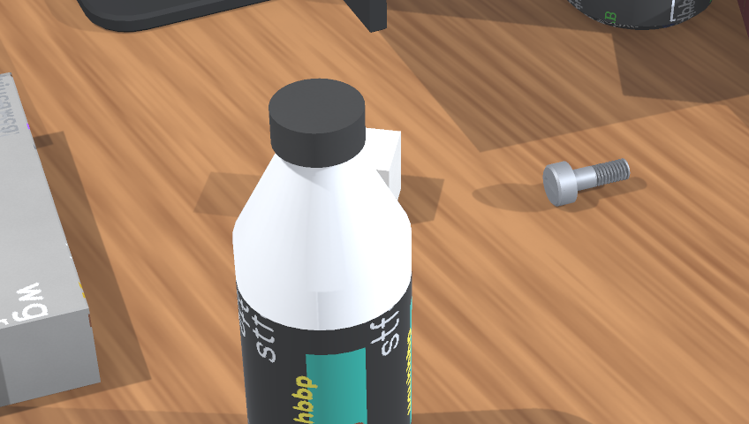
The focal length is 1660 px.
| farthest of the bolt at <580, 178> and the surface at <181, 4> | The surface at <181, 4> |
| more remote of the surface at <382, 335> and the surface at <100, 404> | The surface at <100, 404> |
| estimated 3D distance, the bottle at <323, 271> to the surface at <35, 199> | 20.6 centimetres |
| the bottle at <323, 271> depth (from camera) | 52.4 centimetres |
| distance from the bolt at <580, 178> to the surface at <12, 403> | 26.5 centimetres |
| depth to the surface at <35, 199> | 68.8 centimetres |
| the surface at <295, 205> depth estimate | 52.1 centimetres |
